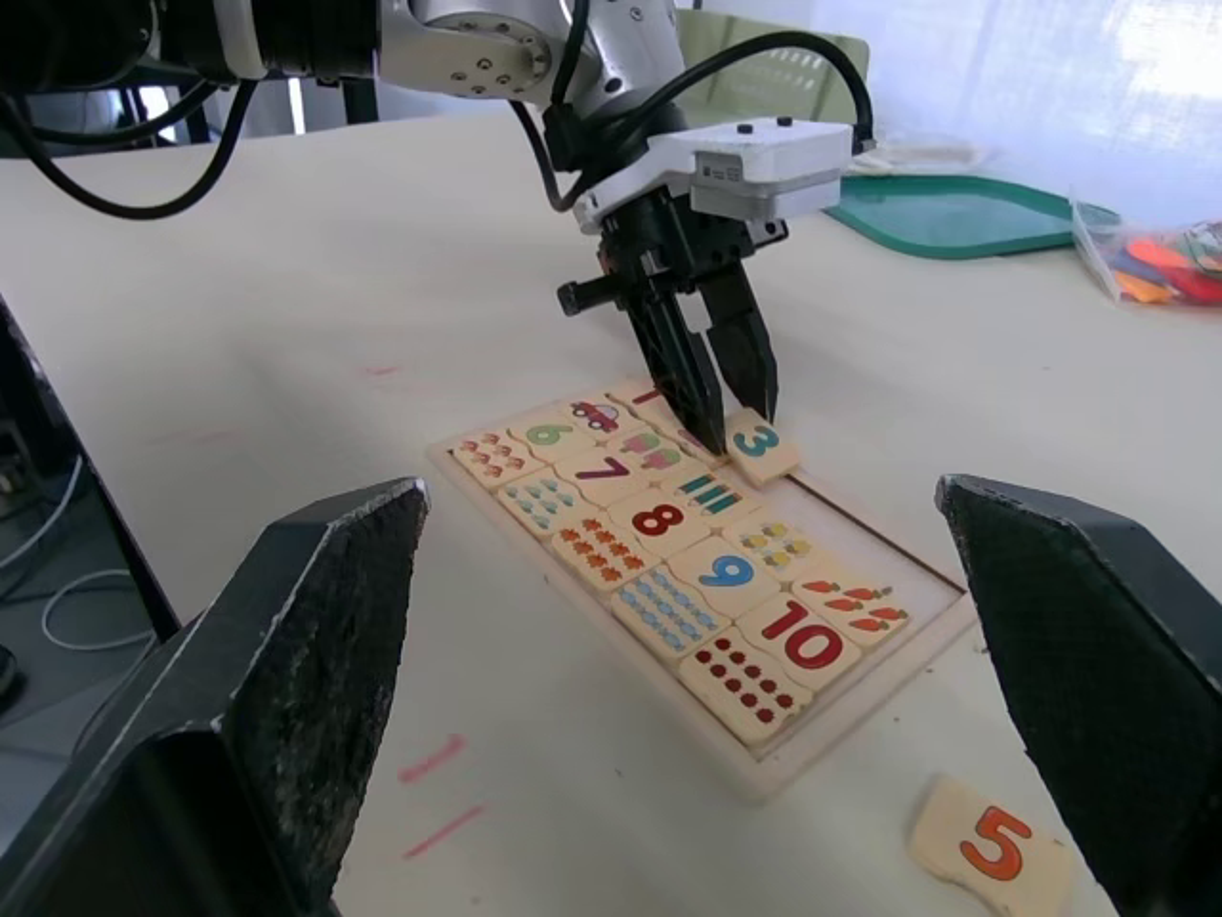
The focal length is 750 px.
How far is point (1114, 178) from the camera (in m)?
0.722
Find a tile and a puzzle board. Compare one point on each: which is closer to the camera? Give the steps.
Tile: at (736, 679), depth ≈ 23.5 cm
Puzzle board: at (770, 612), depth ≈ 26.0 cm
Comparison: 23.5 < 26.0
Closer to the camera: tile
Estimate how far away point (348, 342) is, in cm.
40.7
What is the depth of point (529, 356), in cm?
40.2
